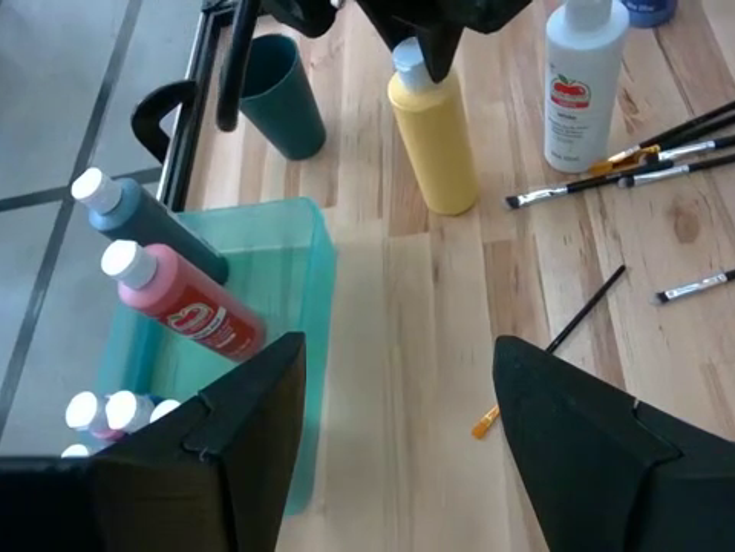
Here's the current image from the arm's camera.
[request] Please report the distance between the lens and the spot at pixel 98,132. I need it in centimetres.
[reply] 213.4 centimetres or so.
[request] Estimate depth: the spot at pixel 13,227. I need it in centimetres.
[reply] 203.2 centimetres from the camera.
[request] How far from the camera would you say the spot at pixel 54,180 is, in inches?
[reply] Roughly 82.1 inches.
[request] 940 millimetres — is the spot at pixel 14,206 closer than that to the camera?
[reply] no
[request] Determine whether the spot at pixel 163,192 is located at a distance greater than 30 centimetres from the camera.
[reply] yes
